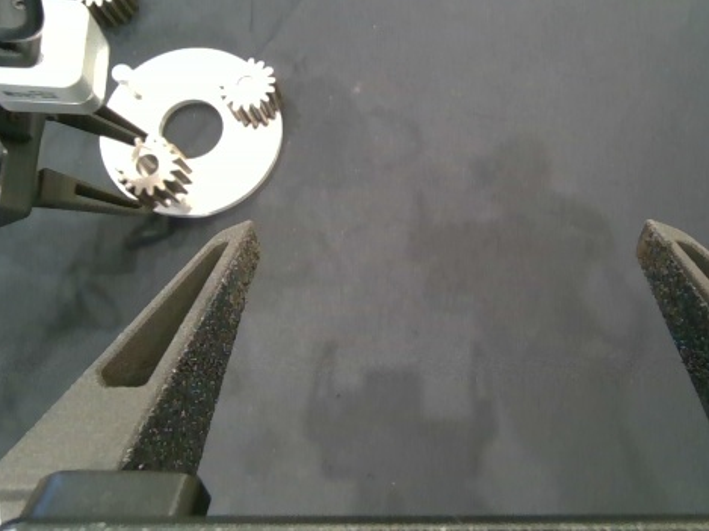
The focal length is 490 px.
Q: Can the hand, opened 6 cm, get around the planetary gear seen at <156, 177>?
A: Yes.
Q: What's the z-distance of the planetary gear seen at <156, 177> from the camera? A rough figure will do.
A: Somewhere near 35 cm.
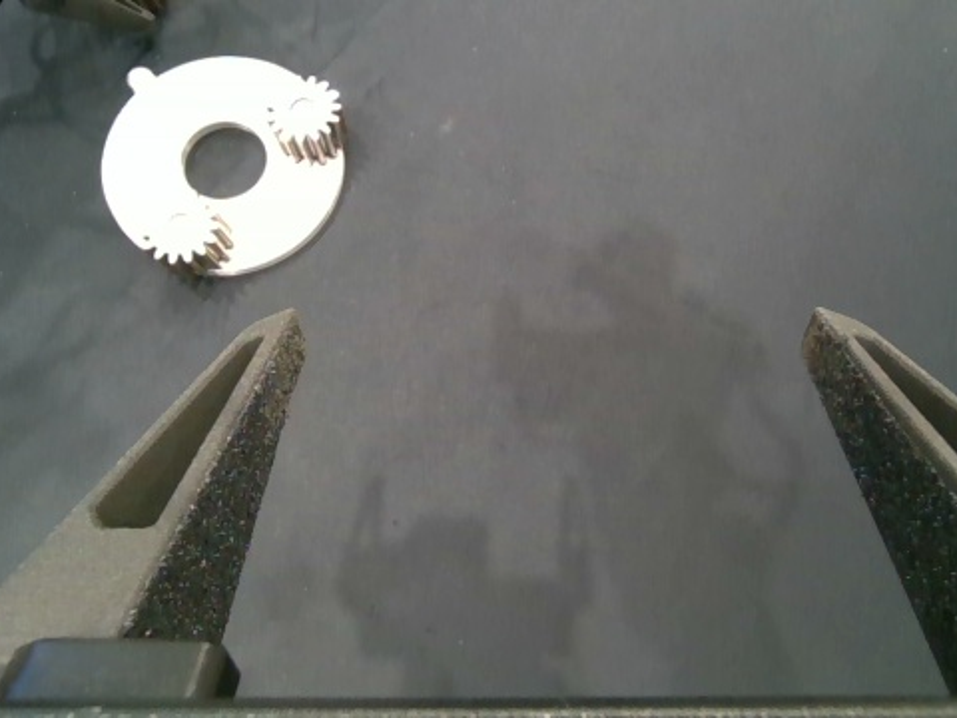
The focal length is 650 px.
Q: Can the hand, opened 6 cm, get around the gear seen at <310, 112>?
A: Yes.
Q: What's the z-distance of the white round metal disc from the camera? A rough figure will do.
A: Somewhere near 39 cm.
